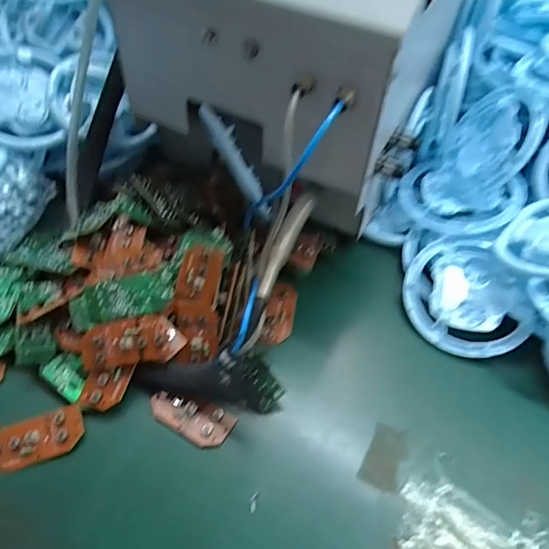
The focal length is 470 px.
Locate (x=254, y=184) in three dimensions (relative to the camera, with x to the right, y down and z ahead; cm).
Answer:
(-1.5, -6.8, 35.7)

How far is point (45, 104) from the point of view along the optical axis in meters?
0.43

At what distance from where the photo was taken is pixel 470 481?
319 millimetres

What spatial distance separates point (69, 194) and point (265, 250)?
0.18m

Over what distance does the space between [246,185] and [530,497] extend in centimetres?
29.1

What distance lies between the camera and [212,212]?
0.39m

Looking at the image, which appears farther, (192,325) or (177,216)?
(177,216)

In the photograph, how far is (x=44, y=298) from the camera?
349 millimetres

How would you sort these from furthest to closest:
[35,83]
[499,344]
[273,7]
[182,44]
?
[35,83] > [499,344] > [182,44] > [273,7]

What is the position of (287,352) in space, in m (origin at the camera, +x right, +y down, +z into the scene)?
(0.010, 0.061, 0.372)

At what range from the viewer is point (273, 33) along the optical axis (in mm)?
298

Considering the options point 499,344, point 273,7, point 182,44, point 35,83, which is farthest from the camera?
point 35,83

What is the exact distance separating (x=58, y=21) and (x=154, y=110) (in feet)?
0.58

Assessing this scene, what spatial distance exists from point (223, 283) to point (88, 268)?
10.8 centimetres

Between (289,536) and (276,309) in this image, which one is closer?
(289,536)

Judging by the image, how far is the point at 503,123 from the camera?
0.41 meters

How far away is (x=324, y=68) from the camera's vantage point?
0.30m

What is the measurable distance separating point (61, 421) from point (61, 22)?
1.283 ft

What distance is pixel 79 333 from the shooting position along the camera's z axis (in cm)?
33.6

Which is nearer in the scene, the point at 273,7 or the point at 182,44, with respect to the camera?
the point at 273,7

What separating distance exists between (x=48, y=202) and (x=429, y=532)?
1.322 ft

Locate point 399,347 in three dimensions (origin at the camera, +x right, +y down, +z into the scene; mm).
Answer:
(102, 59, 387)

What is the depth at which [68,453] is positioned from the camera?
315mm
